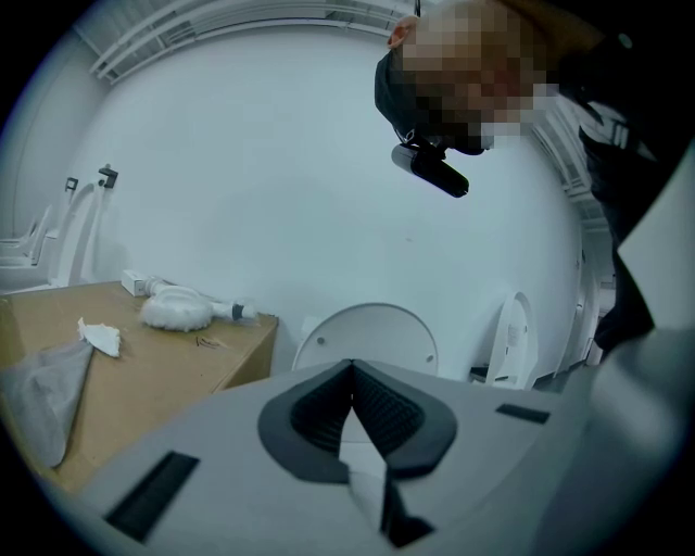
(1) What's the distance to point (336, 226) from the camera position?
A. 110 cm
B. 54 cm
Solution: B
(2) What's the z-distance of point (288, 341) from the camera?
A. 83 cm
B. 54 cm
Solution: B
(3) Tell me how far into the scene point (228, 327) sits, measured from the camera.
A. 38 cm
B. 18 cm
Solution: A
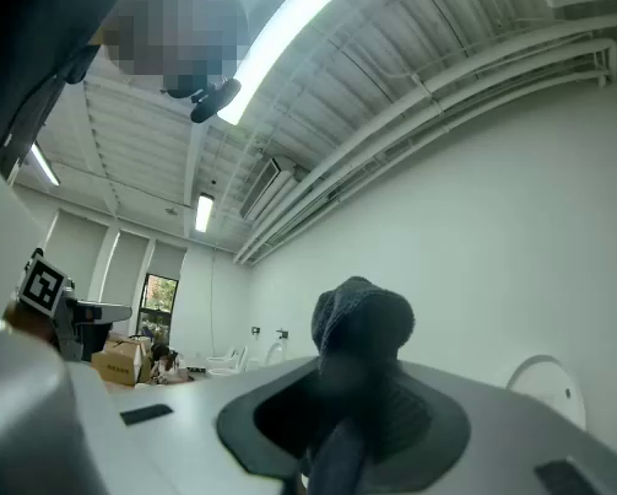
(4) What's the distance to point (464, 340) from the camera position?
A. 94 cm
B. 48 cm
C. 34 cm
D. 67 cm
Solution: D
(5) What's the z-distance of point (248, 163) from the camera?
A. 59 cm
B. 140 cm
C. 217 cm
D. 91 cm
Solution: C
(6) Tell me how far into the scene point (302, 132) sits, measured from the camera.
A. 1696 cm
B. 791 cm
C. 369 cm
D. 172 cm
Solution: D
